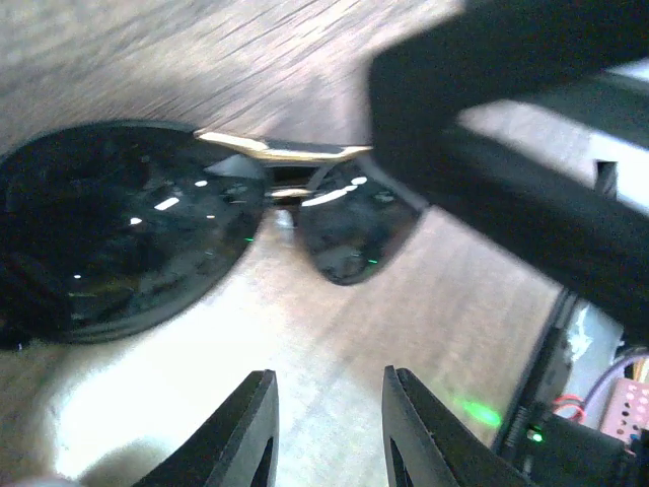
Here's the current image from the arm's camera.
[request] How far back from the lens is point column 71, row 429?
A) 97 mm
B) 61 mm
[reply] A
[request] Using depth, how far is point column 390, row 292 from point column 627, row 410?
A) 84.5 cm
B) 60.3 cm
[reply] B
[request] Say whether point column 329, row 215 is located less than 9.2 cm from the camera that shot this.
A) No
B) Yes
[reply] A
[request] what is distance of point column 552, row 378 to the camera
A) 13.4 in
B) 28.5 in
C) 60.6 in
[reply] A
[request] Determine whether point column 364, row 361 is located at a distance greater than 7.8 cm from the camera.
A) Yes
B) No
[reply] A
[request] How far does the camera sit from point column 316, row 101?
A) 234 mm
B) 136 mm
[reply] B
